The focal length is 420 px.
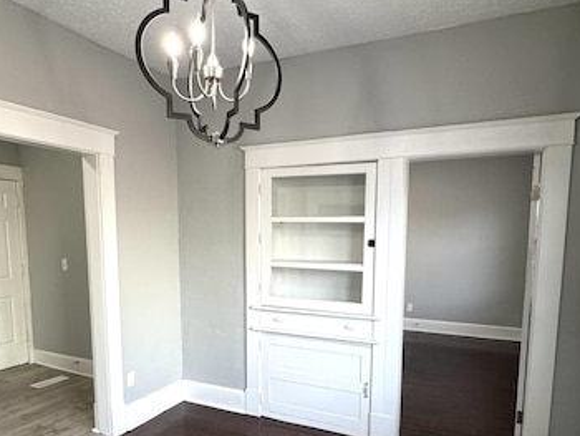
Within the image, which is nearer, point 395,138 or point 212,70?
point 212,70

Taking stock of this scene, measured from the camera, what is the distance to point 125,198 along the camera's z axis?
3.24 metres

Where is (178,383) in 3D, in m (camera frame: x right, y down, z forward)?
(-1.03, 1.54, 3.64)

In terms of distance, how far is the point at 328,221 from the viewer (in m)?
3.28

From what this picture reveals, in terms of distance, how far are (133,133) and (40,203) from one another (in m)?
2.12

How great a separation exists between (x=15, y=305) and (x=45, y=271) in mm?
528

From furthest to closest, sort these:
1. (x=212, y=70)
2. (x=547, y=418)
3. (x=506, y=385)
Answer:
(x=506, y=385), (x=547, y=418), (x=212, y=70)

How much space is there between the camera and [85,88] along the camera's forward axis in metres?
3.02

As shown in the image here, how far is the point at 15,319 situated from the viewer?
15.1ft

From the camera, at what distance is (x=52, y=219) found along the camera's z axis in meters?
4.64

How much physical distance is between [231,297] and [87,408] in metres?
1.61

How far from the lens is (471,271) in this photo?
620 cm

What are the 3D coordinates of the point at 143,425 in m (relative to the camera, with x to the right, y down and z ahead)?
(-1.20, 1.70, 3.18)

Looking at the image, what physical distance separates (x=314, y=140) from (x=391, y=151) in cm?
59

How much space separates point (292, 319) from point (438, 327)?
390cm

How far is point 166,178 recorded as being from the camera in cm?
364

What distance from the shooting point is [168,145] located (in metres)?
3.69

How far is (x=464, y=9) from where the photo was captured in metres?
2.71

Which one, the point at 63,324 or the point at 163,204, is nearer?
the point at 163,204

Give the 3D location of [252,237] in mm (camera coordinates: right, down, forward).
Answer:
(-309, 192, 3415)

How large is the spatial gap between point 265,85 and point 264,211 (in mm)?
977

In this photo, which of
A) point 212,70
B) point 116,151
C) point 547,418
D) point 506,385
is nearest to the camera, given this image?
point 212,70

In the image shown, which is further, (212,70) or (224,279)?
(224,279)
